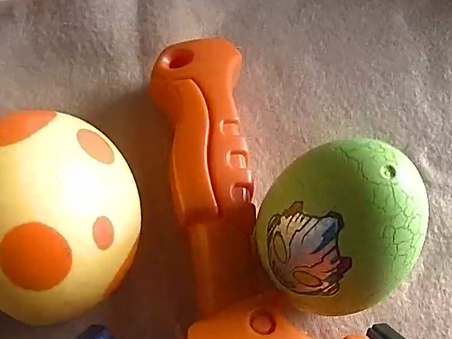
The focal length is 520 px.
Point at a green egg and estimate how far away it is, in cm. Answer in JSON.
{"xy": [340, 230], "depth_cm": 11.7}
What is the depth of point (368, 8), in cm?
21.6
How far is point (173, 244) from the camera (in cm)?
17.4
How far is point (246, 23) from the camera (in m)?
0.21
